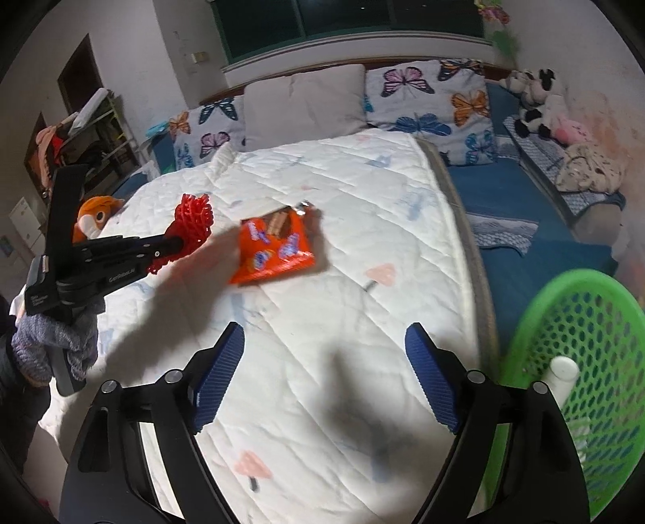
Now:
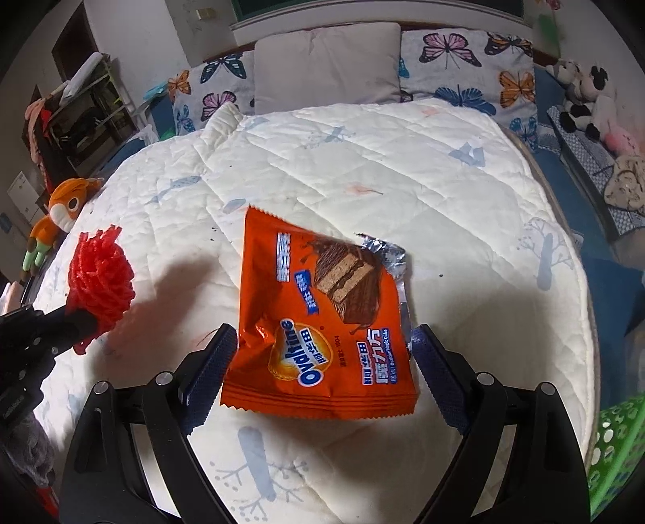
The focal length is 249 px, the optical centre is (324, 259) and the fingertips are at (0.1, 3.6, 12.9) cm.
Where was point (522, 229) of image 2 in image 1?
[404, 194]
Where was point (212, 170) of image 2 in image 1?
[219, 187]
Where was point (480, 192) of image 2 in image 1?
[379, 180]
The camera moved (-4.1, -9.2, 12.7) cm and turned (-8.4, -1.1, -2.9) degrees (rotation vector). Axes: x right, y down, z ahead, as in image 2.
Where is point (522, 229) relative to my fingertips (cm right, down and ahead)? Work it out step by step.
Same point in image 1: (404, 194)
Lens distortion: too large to triangulate
Depth ≈ 14.0 cm
Right of the camera ≈ 14.7 cm
Down from the camera ≈ -2.2 cm
From the fingertips = (right, down, depth) - fingertips = (14.7, -2.2, 14.0) - (0.1, 3.6, 12.9) = (14.6, -5.8, 1.1) cm
Is that point where the fingertips would close? no
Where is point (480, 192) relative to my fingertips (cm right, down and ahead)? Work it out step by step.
Same point in image 1: (379, 180)
Lens distortion: too large to triangulate
Depth ≈ 16.7 cm
Right of the camera ≈ 12.6 cm
Down from the camera ≈ -5.4 cm
From the fingertips = (right, down, depth) - fingertips = (12.6, -5.4, 16.7) - (0.1, 3.6, 12.9) = (12.5, -9.0, 3.8) cm
Is that point where the fingertips would close? no
